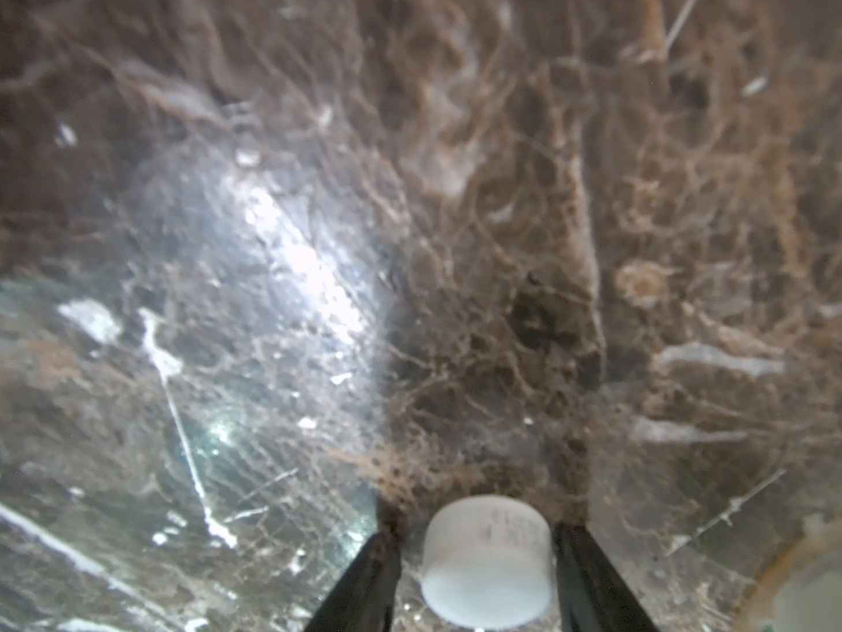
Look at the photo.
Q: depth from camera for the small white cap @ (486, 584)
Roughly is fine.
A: 3 inches
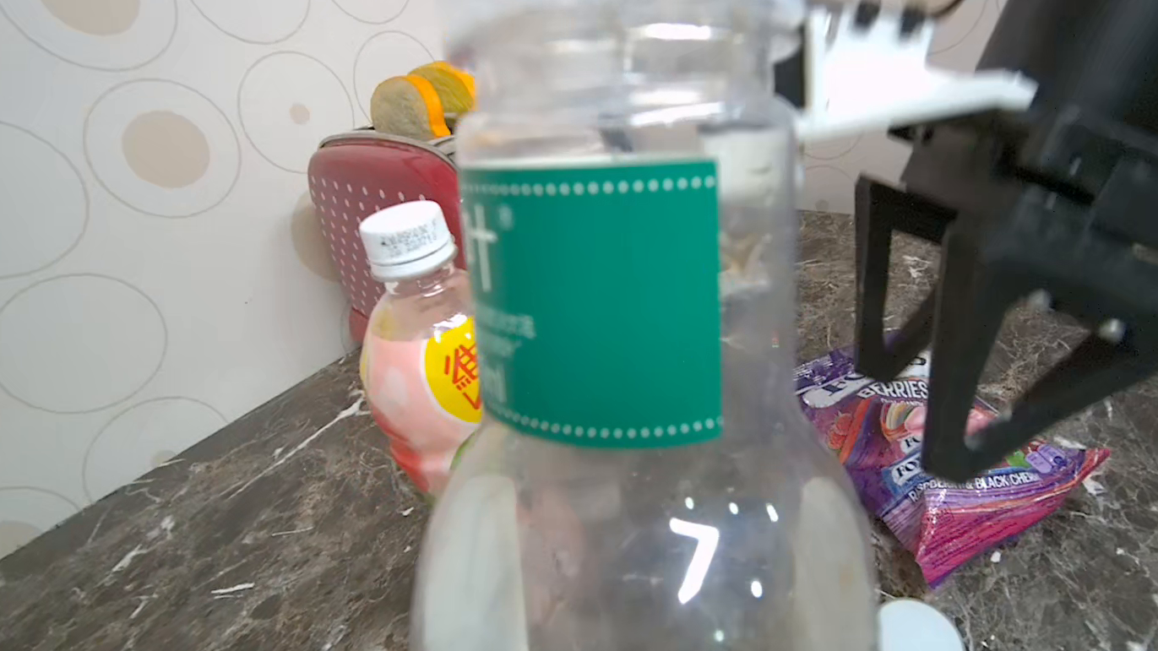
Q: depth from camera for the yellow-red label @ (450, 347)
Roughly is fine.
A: 8 inches
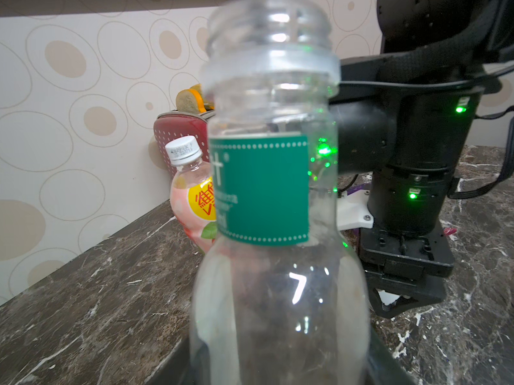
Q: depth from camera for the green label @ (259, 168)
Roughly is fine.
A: 2 inches
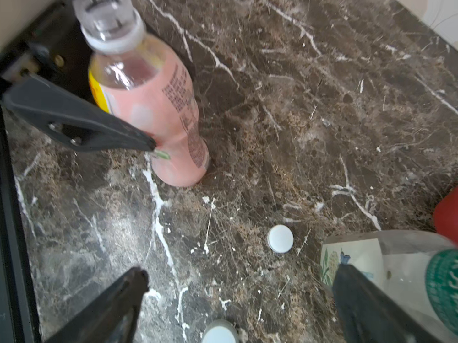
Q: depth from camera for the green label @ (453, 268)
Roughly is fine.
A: 4 inches
